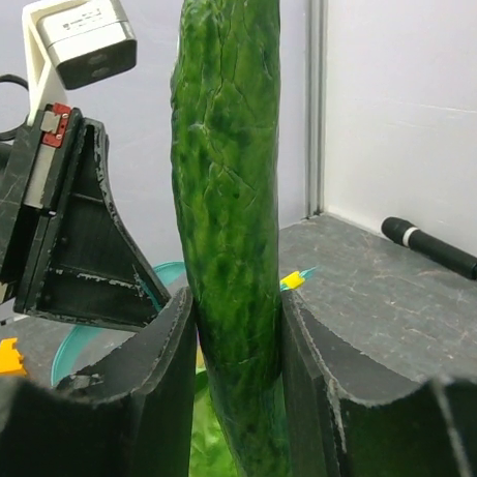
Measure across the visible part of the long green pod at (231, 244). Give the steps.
Actual size ≈ 2.6 cm
Opposite edges: (182, 246), (277, 243)
Size in pixels = √((277 - 182)² + (246 - 243)²) = 95 px
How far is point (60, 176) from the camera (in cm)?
20.7
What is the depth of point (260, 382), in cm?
13.0
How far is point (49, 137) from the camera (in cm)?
20.2
